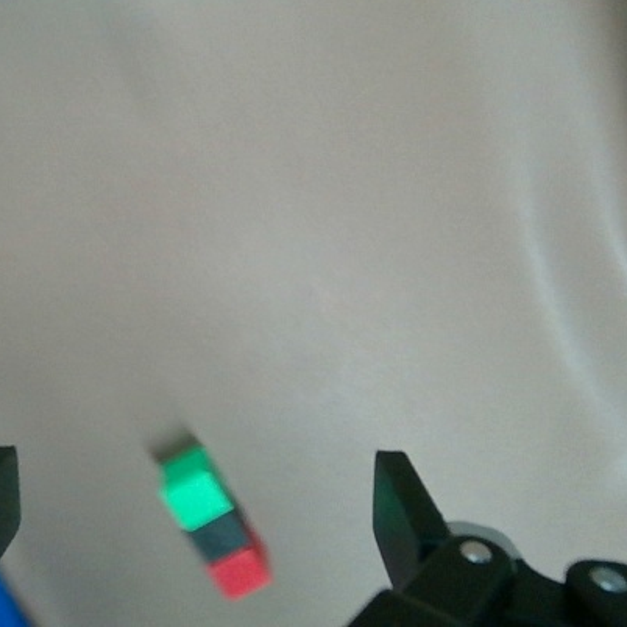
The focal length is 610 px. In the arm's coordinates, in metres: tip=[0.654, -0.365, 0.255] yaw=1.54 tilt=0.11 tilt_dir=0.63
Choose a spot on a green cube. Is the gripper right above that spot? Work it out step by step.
Green cube: pixel (195, 488)
Where the gripper would land: (196, 284)
Offset right in the picture: about -0.006 m
Offset up in the picture: about -0.143 m
Picture right, in the arm's axes = (cos(yaw), sin(yaw)) = (cos(1.54), sin(1.54)) = (0.031, 1.000)
Picture up, in the arm's axes = (-sin(yaw), cos(yaw)) = (-1.000, 0.031)
Move = offset right * picture right + offset up * picture up = -0.006 * (0.031, 1.000) + (-0.143) * (-1.000, 0.031) = (0.143, -0.010) m
Goal = tip + move = (0.654, -0.365) + (0.143, -0.010) = (0.797, -0.375) m
Distance to move = sqrt(0.143^2 + (-0.010)^2) = 0.143 m
Lined up (within 0.02 m)? 0.143 >= 0.02, so no
